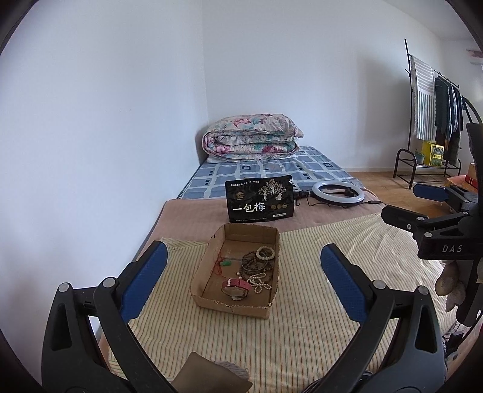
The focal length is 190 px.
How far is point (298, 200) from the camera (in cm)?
77.4
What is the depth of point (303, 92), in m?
1.58
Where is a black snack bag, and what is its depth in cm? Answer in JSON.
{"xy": [260, 198], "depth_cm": 64.1}
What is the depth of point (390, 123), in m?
1.61
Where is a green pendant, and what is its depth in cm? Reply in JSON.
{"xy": [225, 264], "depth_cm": 46.8}
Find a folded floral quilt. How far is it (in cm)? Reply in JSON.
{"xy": [251, 136], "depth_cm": 131.5}
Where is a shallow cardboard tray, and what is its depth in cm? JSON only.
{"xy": [208, 263], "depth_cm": 43.9}
